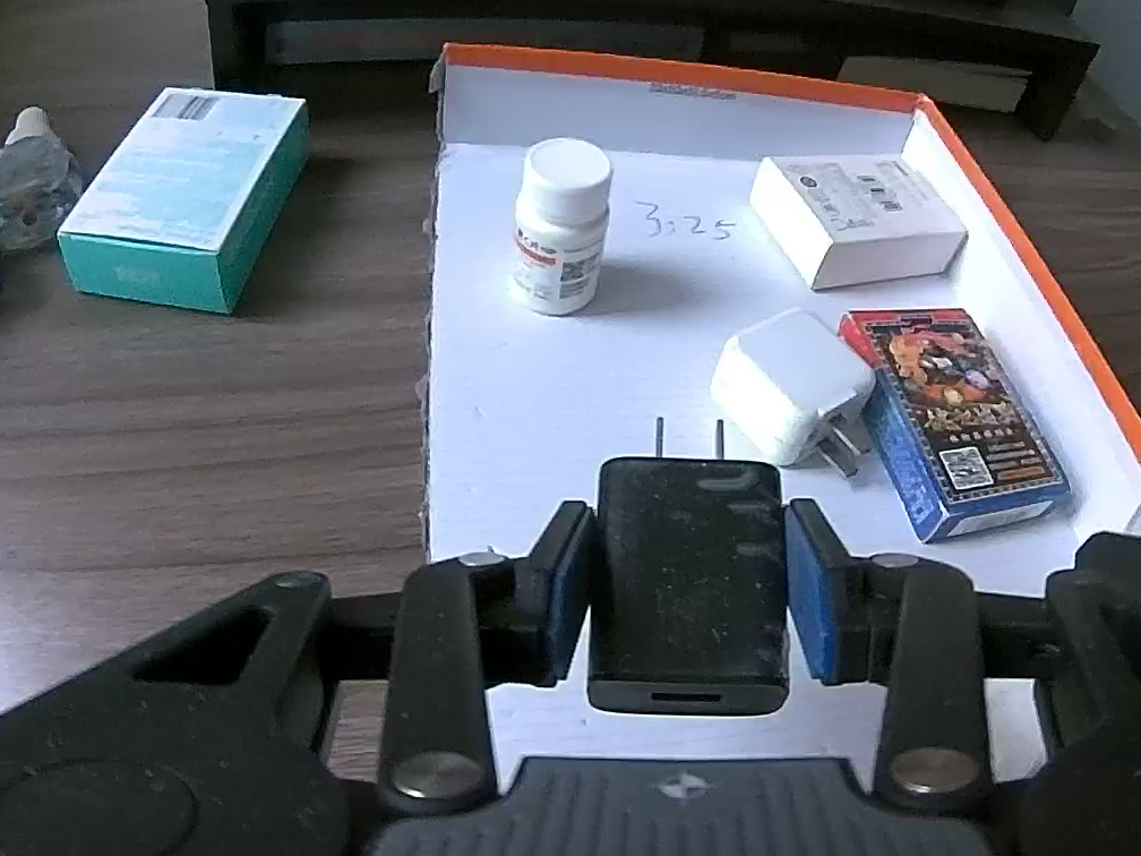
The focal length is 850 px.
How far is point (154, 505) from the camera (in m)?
0.217
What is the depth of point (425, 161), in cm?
35.9
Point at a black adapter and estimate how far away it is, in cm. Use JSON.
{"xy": [689, 565], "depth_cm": 14.1}
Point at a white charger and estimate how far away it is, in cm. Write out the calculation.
Position in the image: (790, 381)
Edge pixels: (713, 376), (866, 399)
Apparent size = sqrt((866 - 713)**2 + (399 - 376)**2) = 155 px
Actual size ~ 5.1 cm
Distance = focal length * actual size / apparent size = 850 * 5.1 / 155 = 28.0 cm
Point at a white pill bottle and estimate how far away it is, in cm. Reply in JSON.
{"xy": [564, 203], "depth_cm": 27.2}
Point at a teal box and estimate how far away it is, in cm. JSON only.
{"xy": [173, 223], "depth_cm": 25.7}
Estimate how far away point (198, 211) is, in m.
0.263
